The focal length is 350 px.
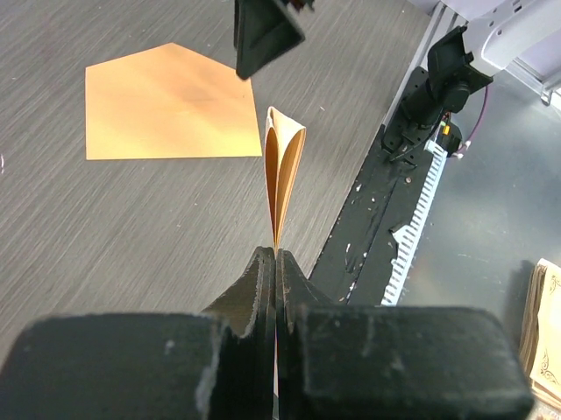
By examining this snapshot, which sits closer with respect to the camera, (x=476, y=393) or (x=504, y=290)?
(x=476, y=393)

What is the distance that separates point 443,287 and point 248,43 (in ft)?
1.380

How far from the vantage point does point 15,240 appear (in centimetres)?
36.0

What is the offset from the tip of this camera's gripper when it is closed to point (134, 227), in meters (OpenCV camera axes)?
(-0.168, 0.001, 0.251)

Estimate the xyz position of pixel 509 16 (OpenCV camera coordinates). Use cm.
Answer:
(26.1, -22.4, 38.9)

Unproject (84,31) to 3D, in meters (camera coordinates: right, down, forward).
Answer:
(-0.262, -0.240, 0.453)

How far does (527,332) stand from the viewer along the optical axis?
19.78 inches

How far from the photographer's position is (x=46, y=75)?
42.1 cm

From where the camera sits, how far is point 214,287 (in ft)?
1.337

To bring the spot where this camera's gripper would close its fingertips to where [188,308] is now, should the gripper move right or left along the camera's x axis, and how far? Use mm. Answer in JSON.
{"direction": "left", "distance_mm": 103}

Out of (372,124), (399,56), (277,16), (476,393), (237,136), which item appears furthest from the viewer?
(399,56)

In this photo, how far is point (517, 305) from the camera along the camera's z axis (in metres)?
0.532

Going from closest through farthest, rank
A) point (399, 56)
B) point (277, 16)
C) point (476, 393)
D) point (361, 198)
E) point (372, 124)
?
1. point (476, 393)
2. point (277, 16)
3. point (361, 198)
4. point (372, 124)
5. point (399, 56)

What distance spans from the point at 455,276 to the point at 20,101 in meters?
0.625

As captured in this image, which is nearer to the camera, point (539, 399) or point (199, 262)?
point (199, 262)

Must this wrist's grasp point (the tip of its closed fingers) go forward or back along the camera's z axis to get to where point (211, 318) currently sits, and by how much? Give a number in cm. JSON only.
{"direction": "back", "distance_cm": 11.5}

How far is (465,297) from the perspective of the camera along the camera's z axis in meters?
0.508

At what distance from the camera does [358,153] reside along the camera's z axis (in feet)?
1.737

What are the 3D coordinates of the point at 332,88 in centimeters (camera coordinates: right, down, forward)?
(8.3, -19.8, 55.2)

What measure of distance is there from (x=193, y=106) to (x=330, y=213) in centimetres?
24.0

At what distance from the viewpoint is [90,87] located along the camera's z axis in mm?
433

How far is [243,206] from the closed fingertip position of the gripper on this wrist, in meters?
0.304

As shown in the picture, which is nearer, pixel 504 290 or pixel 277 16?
pixel 277 16

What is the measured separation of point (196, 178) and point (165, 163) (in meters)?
0.044

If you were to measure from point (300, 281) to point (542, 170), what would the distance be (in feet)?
2.422

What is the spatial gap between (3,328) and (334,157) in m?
0.441

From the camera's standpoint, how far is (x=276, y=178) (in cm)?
12.3
